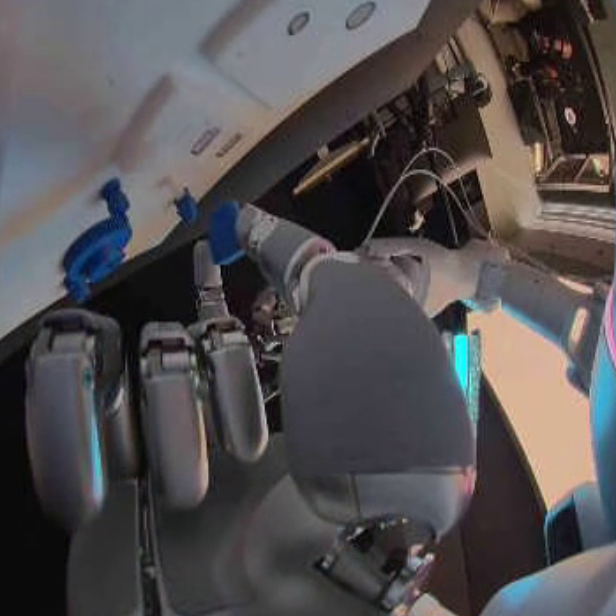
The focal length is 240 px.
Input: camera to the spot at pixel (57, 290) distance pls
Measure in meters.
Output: Around 0.130 meters.
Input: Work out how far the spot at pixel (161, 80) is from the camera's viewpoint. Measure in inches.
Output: Around 2.8 inches.
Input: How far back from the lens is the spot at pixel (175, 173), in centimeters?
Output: The depth is 15.3 centimeters.
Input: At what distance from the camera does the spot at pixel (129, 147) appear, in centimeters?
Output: Roughly 8.5 centimeters.
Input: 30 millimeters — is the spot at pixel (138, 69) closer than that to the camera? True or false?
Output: False
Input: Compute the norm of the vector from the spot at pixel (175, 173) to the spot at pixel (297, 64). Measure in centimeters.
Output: My estimate is 11.1 centimeters.
